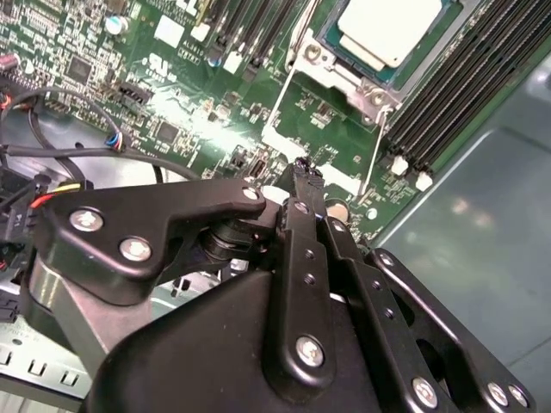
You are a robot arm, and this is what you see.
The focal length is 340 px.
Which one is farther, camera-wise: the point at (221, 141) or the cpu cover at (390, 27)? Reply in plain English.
Ranking the point at (221, 141) and the cpu cover at (390, 27) by depth, the farther comes out as the point at (221, 141).

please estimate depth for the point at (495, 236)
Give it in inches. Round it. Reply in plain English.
From where the picture was taken, the point at (495, 236) is about 7 inches away.

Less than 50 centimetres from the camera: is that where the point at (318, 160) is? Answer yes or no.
Yes.

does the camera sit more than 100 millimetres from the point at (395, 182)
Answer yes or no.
Yes.

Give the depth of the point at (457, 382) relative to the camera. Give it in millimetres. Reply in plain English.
The distance from the camera to the point at (457, 382) is 88 millimetres.

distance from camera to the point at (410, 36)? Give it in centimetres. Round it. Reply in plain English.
The range from the camera to the point at (410, 36) is 18 centimetres.

